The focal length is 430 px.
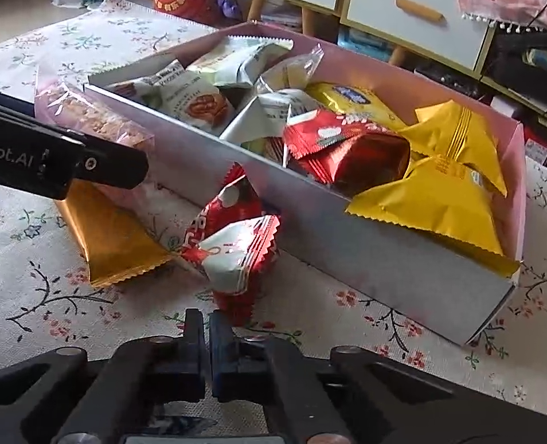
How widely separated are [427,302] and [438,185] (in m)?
0.052

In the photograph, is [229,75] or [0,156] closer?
[0,156]

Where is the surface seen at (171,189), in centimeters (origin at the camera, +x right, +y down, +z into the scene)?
(-5.8, -1.8, 23.6)

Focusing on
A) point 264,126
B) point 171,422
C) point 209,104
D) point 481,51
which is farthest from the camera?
point 481,51

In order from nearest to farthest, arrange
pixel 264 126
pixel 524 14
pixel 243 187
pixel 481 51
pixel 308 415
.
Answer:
pixel 308 415, pixel 243 187, pixel 264 126, pixel 524 14, pixel 481 51

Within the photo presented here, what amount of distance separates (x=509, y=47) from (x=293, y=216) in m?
0.968

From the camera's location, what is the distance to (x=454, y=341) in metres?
0.188

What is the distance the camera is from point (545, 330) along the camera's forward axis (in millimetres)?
209

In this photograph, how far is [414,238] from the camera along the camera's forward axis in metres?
0.170

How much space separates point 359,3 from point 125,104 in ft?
3.230

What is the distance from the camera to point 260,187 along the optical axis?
0.198 metres

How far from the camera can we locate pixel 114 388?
0.229ft

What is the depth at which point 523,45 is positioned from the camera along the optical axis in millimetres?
831

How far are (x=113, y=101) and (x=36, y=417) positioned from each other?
198 millimetres

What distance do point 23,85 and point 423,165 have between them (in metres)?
0.322

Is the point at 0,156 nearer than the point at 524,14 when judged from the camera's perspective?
Yes

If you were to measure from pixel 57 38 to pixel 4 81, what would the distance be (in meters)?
0.111

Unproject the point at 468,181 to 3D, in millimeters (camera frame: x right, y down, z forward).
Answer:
(94, -19, 189)

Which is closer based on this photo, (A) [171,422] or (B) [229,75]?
(A) [171,422]

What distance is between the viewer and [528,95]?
0.893m

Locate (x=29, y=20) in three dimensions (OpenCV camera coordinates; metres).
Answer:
(-0.926, -0.802, 1.332)

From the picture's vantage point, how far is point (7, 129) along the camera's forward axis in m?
0.101

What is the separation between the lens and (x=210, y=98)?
0.251m
